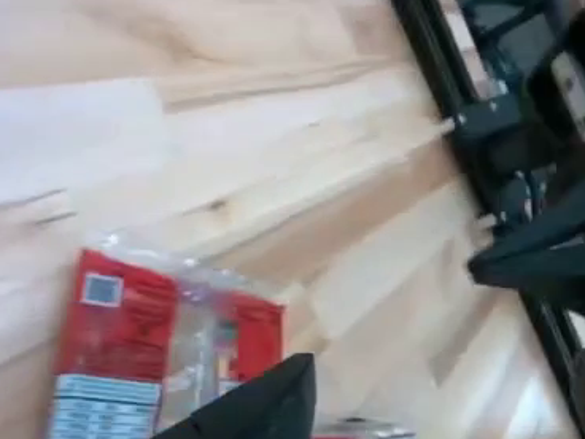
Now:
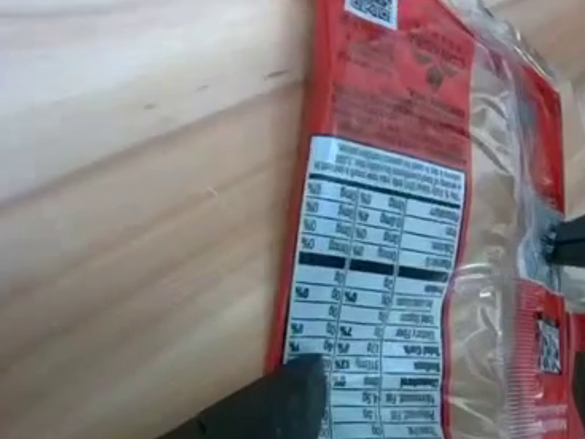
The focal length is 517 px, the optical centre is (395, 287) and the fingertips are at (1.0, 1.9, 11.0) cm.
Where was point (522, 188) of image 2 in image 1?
[213, 384]
